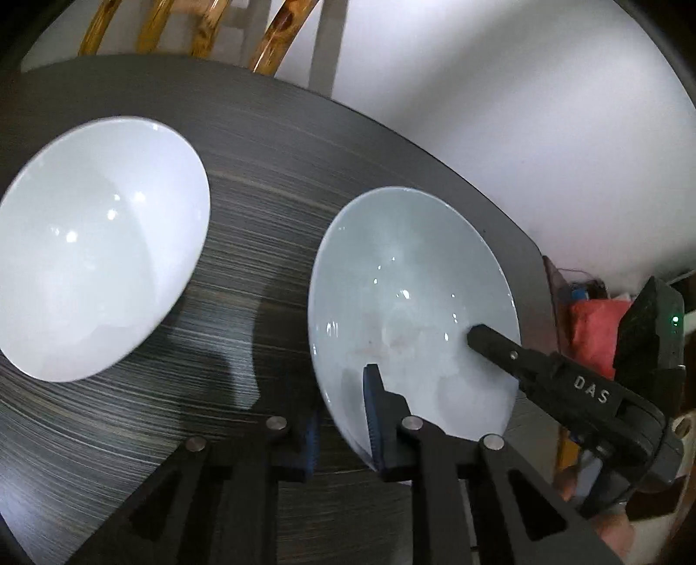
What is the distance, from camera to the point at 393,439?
72mm

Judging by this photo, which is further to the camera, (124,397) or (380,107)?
(380,107)

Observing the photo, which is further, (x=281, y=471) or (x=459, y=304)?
(x=459, y=304)

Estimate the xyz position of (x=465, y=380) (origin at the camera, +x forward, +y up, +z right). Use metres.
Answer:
(0.154, -0.052, 0.079)

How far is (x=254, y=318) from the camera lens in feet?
0.444

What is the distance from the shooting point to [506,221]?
14.59 inches

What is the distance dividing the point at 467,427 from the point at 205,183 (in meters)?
0.183

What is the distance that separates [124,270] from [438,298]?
186mm

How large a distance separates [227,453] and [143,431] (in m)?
0.070

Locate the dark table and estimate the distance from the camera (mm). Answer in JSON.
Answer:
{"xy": [270, 183], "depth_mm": 161}

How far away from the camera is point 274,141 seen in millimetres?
172

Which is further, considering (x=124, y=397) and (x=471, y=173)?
(x=471, y=173)

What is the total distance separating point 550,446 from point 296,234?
51.0 centimetres

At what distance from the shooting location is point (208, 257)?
0.425 feet

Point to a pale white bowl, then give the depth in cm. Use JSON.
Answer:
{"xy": [405, 278], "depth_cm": 16.2}

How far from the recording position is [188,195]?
84 mm

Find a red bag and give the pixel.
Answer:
(596,335)

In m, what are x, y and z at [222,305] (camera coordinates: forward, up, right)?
(0.128, -0.003, -0.062)

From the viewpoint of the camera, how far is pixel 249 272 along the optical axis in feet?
0.460

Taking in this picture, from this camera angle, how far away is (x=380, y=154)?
0.232m
